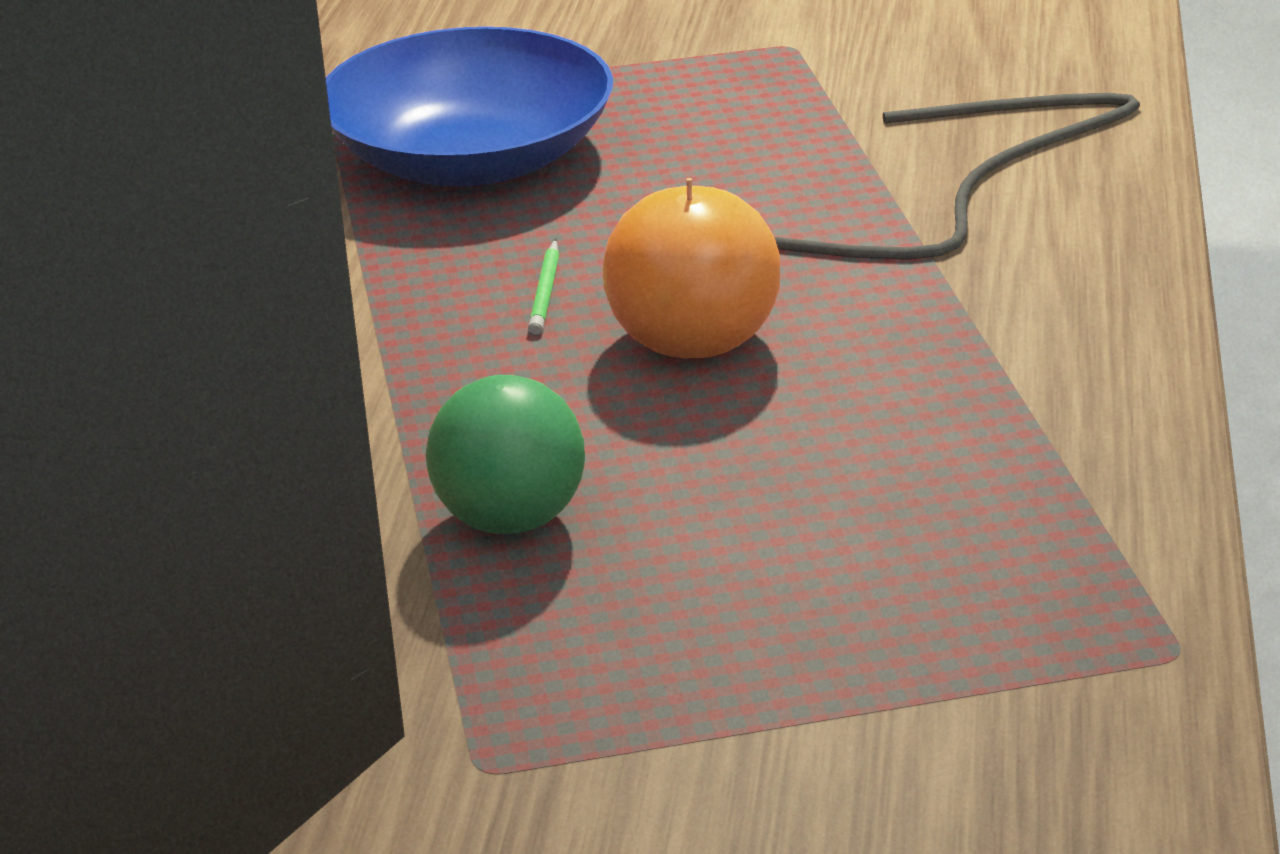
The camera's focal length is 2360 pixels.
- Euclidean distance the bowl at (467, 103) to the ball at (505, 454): 426mm
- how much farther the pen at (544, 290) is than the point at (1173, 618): 219mm
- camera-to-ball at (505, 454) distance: 956mm
